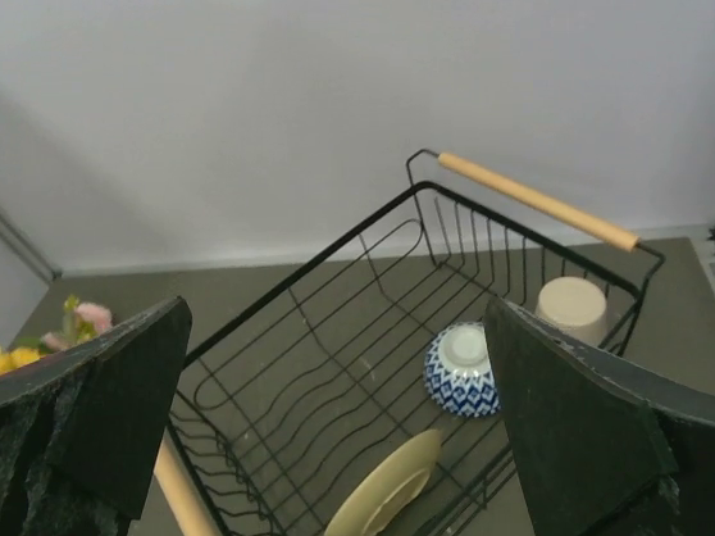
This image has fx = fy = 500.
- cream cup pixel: <573, 308>
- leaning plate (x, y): <387, 493>
